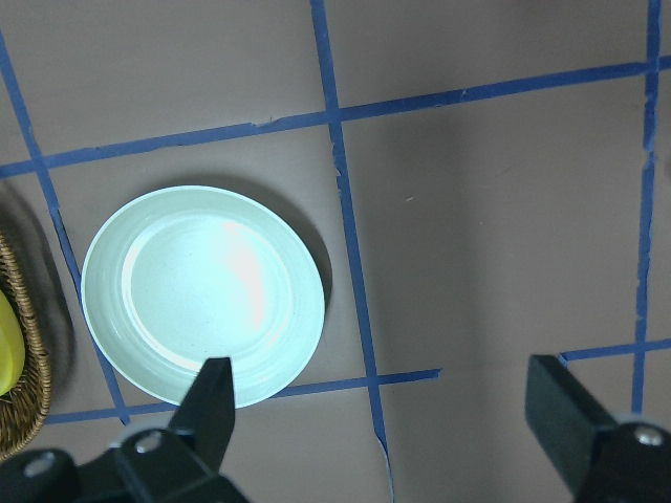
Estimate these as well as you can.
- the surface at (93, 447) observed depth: 47 centimetres.
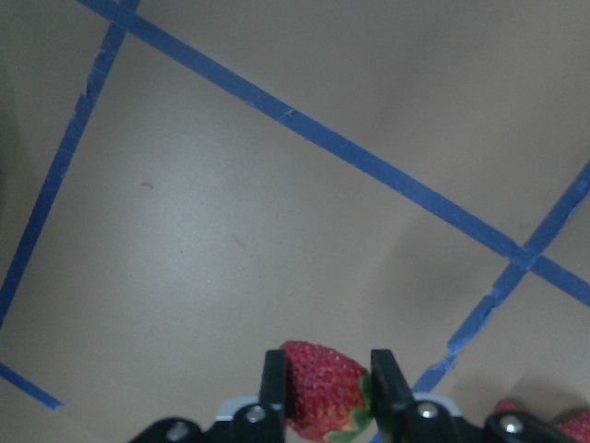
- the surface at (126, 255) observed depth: 25 centimetres.
